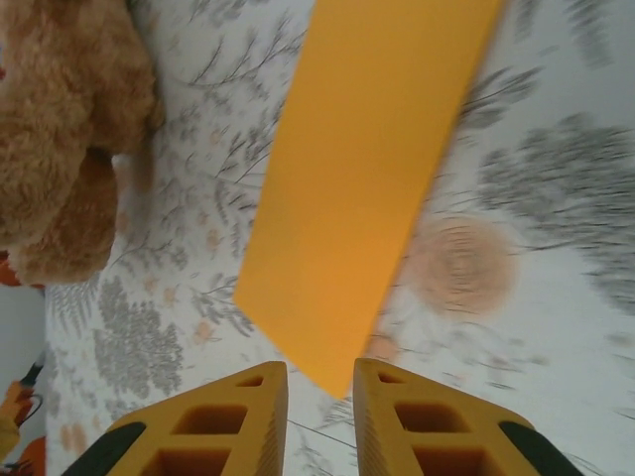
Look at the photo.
A string stretched from the surface at (103, 322) to the surface at (298, 77) would measure 299 millimeters.
Measured from the camera, the surface at (263, 78) sits behind the surface at (484, 425) by 163 millimeters.
The surface at (298, 77) has a depth from the camera of 209 millimeters.
The camera depth at the surface at (247, 352) is 239 millimeters.
The surface at (103, 322) sits 367 millimeters from the camera.
Measured from the camera, the farther of the surface at (154, 400) and the surface at (295, 434) is the surface at (154, 400).
